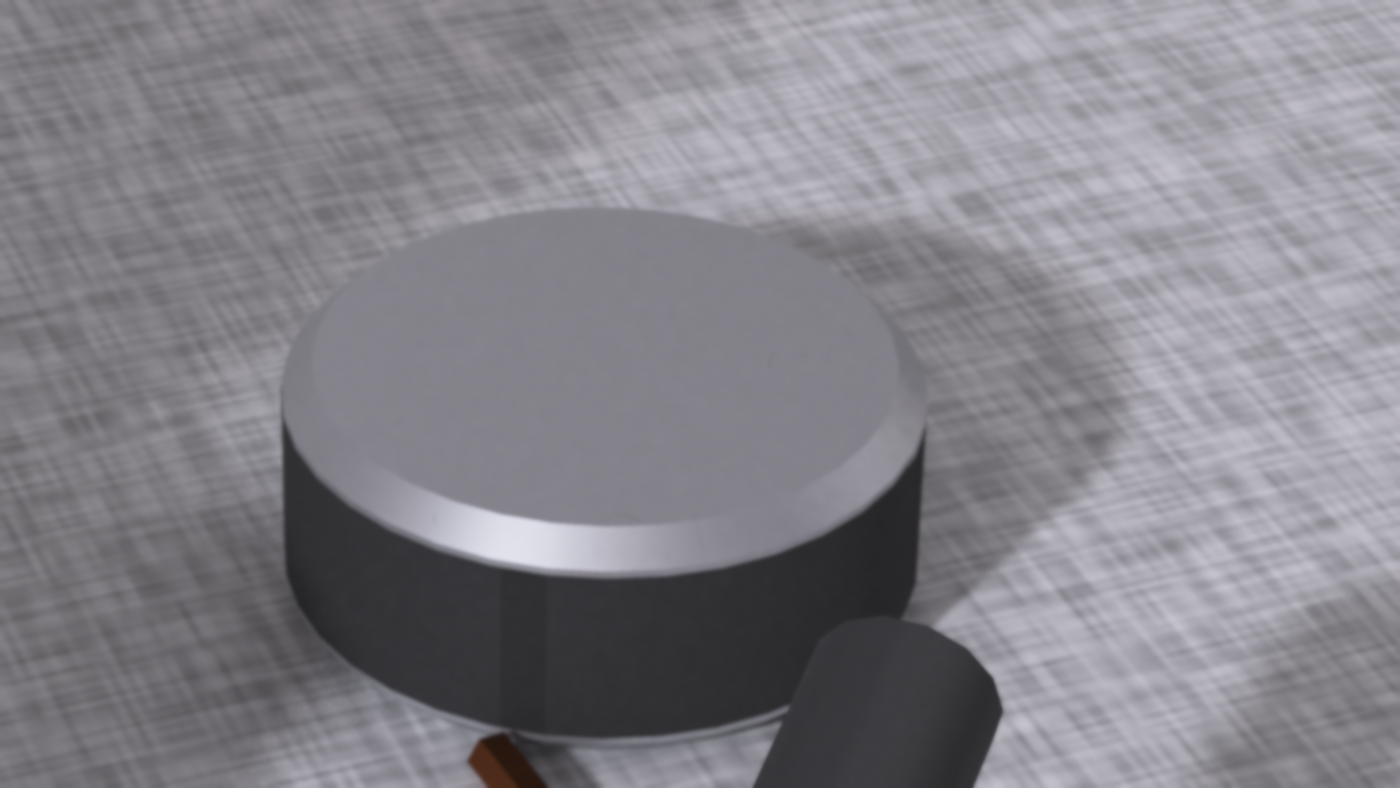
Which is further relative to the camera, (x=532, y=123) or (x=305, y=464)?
(x=532, y=123)

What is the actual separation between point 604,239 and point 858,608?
0.069m

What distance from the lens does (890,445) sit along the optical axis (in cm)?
63.6

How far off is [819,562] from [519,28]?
0.624ft

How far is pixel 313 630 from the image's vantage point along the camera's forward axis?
64.8 cm

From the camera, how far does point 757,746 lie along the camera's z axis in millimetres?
637

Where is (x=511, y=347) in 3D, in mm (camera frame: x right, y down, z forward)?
(-25, -6, 650)

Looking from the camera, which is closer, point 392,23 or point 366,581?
point 366,581

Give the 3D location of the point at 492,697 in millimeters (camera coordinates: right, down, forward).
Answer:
(-26, 39, 628)

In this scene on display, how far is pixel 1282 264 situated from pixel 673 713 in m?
0.156

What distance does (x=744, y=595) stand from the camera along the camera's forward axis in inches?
24.48

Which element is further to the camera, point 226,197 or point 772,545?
point 226,197

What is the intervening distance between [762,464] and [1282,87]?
186 mm

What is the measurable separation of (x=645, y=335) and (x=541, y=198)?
0.100m

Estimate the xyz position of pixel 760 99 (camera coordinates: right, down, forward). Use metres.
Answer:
(0.009, -0.046, 0.776)

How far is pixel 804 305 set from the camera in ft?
2.167

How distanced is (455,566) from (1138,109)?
198mm

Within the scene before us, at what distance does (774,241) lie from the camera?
2.211 feet

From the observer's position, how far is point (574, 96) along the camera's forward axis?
2.544 feet

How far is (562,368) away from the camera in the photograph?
646 mm

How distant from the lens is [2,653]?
649mm
